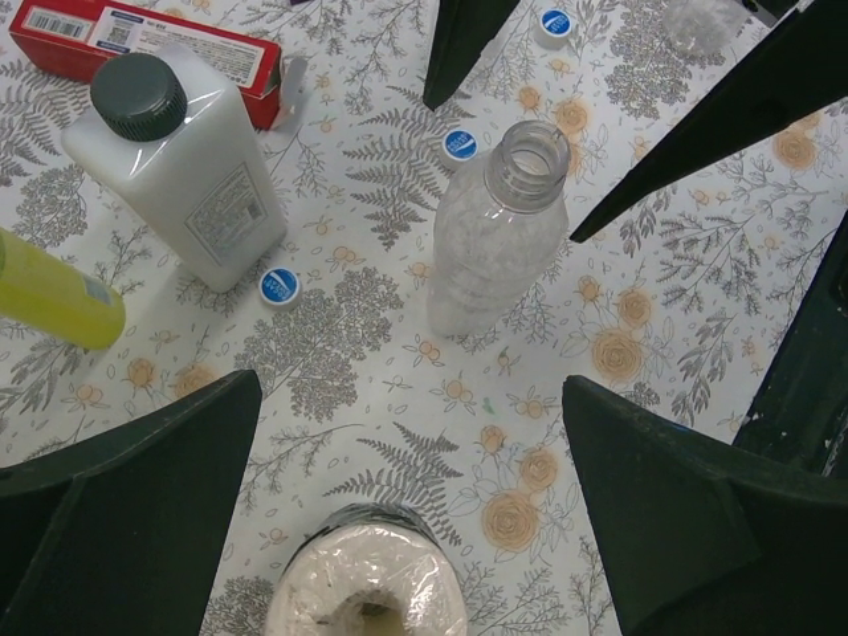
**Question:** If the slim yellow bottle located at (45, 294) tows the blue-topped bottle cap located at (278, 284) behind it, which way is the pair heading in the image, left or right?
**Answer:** Left.

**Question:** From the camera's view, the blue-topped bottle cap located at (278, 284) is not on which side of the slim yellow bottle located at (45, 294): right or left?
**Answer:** Left.

